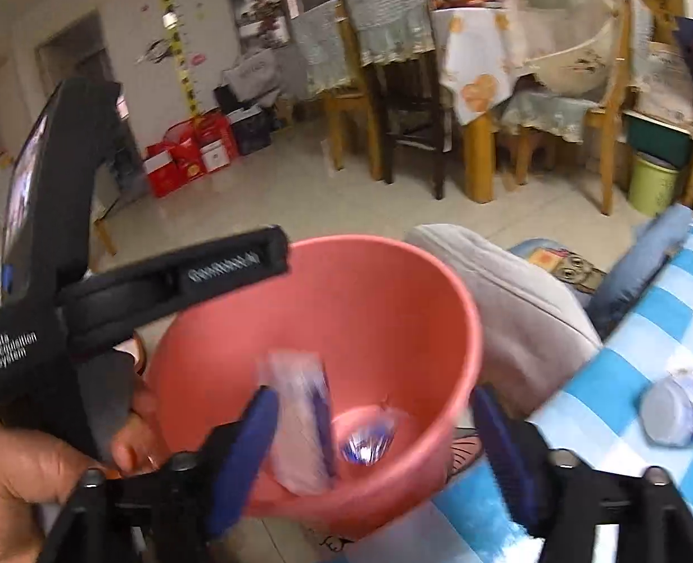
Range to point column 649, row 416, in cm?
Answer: roughly 15.2cm
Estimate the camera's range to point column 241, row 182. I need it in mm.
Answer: roughly 2140mm
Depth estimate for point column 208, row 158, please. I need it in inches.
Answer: roughly 99.0in
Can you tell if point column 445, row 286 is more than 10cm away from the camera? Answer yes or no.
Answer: yes
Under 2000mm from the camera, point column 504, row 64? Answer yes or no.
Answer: yes
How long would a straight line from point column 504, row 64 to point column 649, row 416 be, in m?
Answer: roughly 1.153m
